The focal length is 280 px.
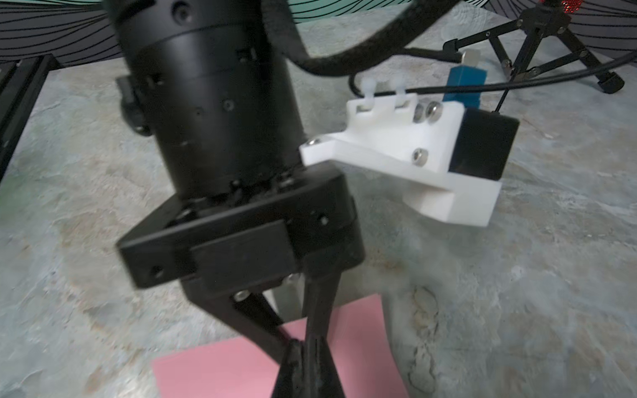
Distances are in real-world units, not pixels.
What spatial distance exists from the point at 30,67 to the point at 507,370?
0.651m

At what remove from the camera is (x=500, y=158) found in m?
0.126

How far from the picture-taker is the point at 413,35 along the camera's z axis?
66mm

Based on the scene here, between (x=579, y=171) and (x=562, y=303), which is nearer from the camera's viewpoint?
(x=562, y=303)

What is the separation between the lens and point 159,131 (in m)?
0.092

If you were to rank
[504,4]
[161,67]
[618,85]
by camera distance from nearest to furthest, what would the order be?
[161,67]
[618,85]
[504,4]

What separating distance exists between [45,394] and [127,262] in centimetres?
14.4

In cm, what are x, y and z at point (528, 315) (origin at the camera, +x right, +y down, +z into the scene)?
(12.1, 6.3, 17.1)

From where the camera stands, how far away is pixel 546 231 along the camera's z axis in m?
0.212

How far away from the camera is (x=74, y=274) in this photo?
0.191 m

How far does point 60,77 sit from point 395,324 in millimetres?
532

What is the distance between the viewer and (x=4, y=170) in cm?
26.2

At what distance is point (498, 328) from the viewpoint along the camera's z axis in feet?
0.544

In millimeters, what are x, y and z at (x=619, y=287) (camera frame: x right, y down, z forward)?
(183, 51, 183)

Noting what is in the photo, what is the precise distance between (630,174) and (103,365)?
41.2 centimetres

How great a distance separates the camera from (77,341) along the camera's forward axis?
0.532 ft

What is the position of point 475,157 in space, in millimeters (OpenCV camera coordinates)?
(66, -16, 123)

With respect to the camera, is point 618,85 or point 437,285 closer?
point 437,285

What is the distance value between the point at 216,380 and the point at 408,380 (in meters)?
0.100

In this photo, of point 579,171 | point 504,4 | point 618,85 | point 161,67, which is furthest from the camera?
point 504,4

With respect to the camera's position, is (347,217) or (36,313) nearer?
(347,217)

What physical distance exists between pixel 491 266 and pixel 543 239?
0.163 ft

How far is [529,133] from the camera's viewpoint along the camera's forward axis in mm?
289
